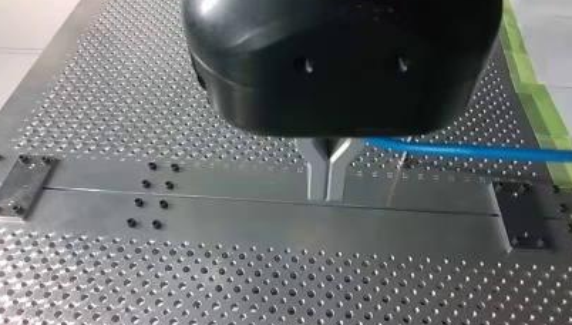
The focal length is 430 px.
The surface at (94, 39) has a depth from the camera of 776 millimeters.
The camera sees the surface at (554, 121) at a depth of 639 millimeters.
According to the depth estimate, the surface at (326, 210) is 535 millimeters from the camera.
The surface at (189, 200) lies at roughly 545 millimeters from the camera.
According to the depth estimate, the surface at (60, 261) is 488 millimeters from the camera.
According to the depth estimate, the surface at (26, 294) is 462 millimeters from the camera.
